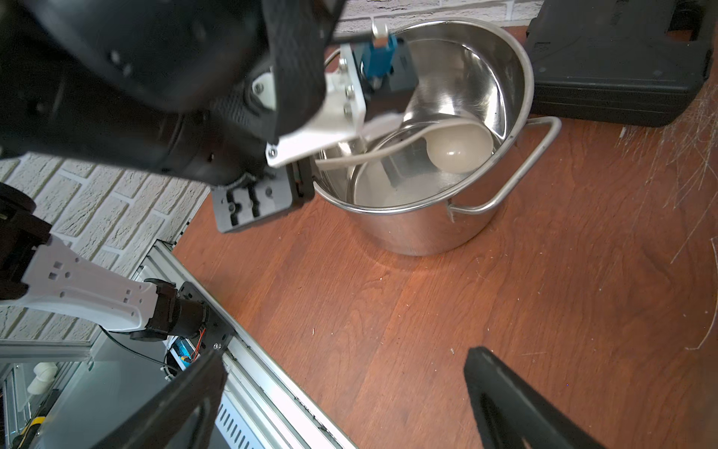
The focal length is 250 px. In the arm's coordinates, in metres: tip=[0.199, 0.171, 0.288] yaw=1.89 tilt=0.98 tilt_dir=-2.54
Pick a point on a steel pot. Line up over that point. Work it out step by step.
Steel pot: pixel (412, 206)
Where the gripper would land: (432, 358)
Offset right in the image ≈ 0.016 m, ignoring height (the point only appears left of the landing spot because of the viewpoint)
Offset up in the image ≈ 0.119 m
Image right, in the arm's axes = (cos(yaw), sin(yaw)) = (cos(1.89), sin(1.89)) = (-0.314, 0.949)
Image up, in the arm's axes = (-sin(yaw), cos(yaw)) = (-0.949, -0.314)
Move = offset right × image right + offset up × image up = 0.016 × (-0.314, 0.949) + 0.119 × (-0.949, -0.314) = (-0.118, -0.022) m
New position = tip + move = (0.199, 0.171) + (-0.118, -0.022) = (0.081, 0.149) m
Distance to move = √((-0.118)² + (-0.022)²) = 0.120 m
Lined up before moving (within 0.02 m)? 0.120 ≥ 0.02, so no
